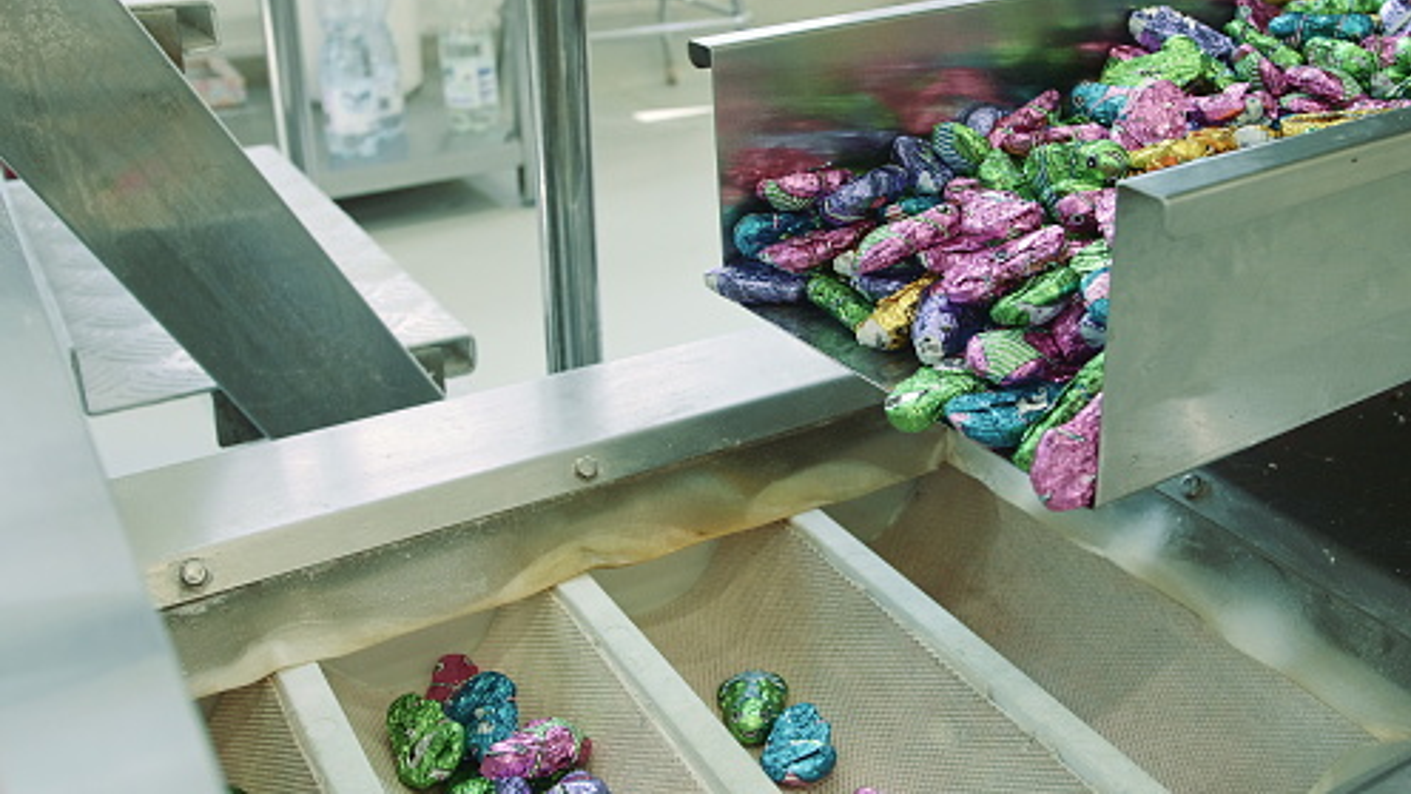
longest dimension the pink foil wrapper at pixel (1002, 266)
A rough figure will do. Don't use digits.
Four centimetres.
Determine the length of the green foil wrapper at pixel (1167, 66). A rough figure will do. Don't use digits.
Five centimetres.
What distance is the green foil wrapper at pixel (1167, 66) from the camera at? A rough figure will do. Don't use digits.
Eighty-seven centimetres.
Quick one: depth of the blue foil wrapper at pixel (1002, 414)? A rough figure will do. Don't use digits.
Seventy-one centimetres.
